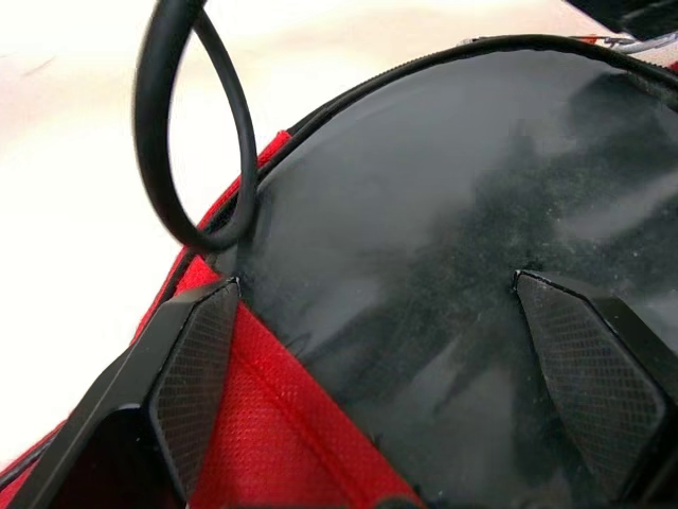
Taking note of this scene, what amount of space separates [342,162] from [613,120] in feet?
0.268

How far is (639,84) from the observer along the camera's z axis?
0.420ft

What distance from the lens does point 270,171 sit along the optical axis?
126 millimetres

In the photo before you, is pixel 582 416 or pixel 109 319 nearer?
pixel 582 416

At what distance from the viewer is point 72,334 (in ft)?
0.414

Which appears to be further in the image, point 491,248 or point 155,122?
point 491,248

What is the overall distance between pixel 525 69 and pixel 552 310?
8.8 centimetres

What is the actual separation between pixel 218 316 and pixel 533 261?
7.8cm

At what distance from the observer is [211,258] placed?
11.0 centimetres

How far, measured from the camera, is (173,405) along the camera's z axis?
64 mm

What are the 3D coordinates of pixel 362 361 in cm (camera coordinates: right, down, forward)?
(0.6, 2.5, 9.7)

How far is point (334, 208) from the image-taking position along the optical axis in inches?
4.61

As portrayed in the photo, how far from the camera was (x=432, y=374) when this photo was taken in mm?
94

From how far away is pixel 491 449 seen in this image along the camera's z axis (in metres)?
0.086

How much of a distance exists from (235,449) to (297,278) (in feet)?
0.138

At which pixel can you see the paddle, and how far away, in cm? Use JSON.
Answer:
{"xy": [445, 243], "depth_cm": 11.1}

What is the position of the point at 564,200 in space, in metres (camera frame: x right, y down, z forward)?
(0.062, -0.015, 0.113)
